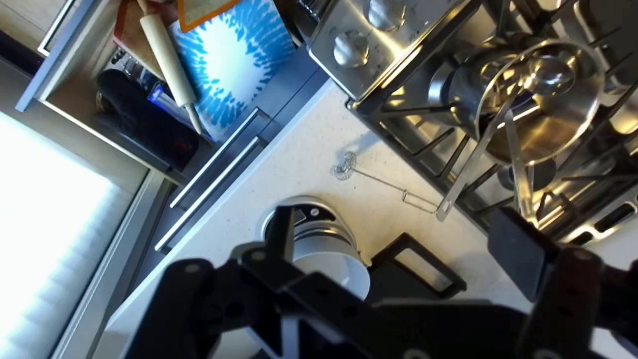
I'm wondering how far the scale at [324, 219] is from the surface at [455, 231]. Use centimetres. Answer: approximately 28.6 cm
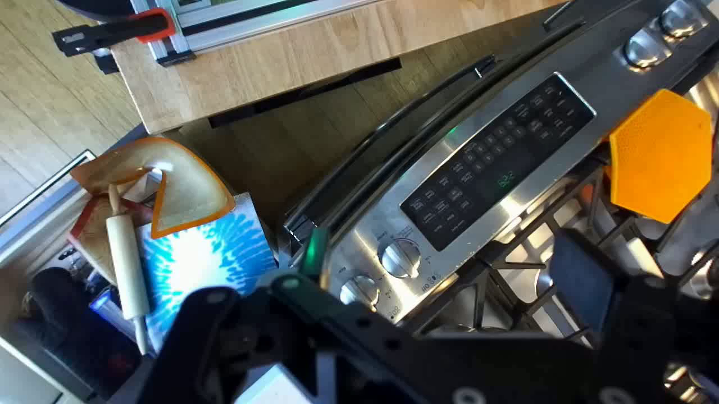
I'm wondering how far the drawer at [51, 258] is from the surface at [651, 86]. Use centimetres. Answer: approximately 136.3 cm
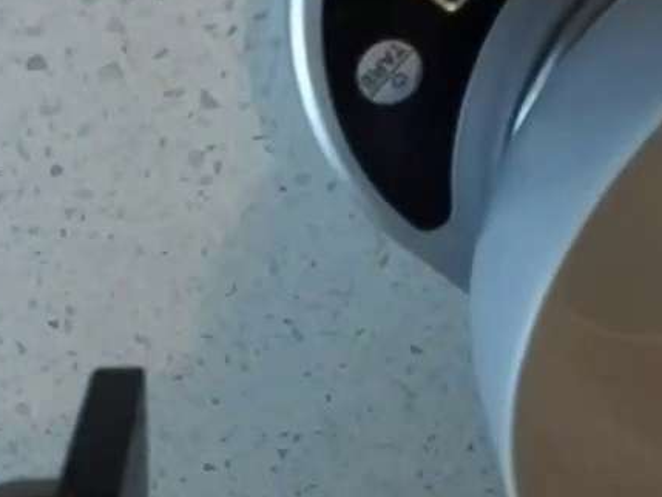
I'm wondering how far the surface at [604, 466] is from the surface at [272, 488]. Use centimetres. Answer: approximately 10.6 cm
